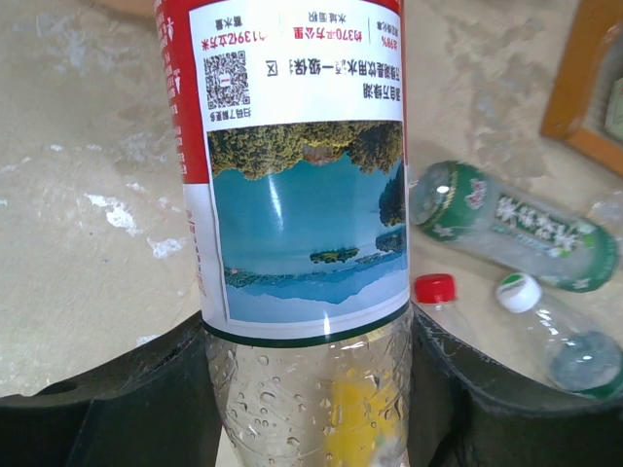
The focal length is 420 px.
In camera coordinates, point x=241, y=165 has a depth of 8.6cm.
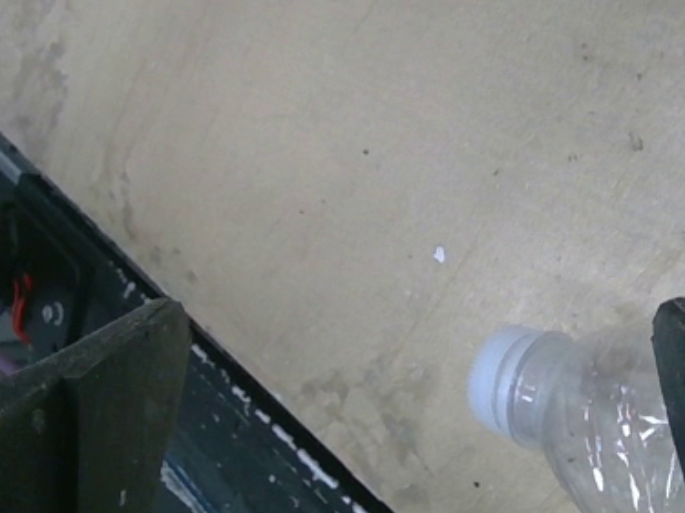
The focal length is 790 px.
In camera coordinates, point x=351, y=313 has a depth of 31.6cm.
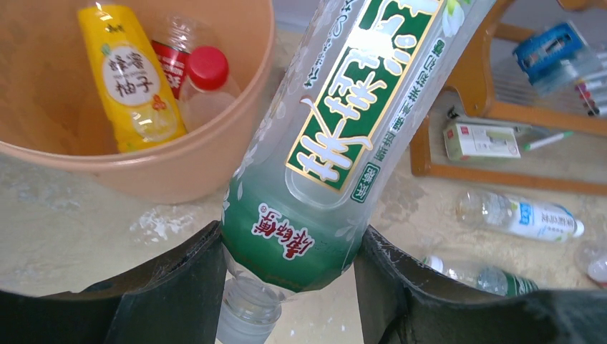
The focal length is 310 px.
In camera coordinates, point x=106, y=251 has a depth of 38.9cm.
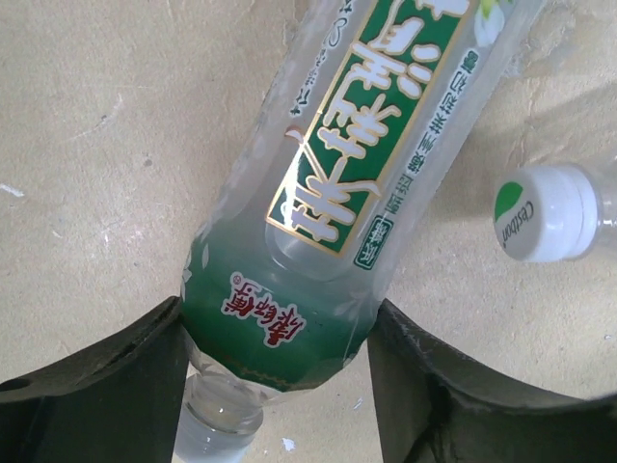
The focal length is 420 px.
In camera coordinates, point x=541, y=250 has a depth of 13.2cm.
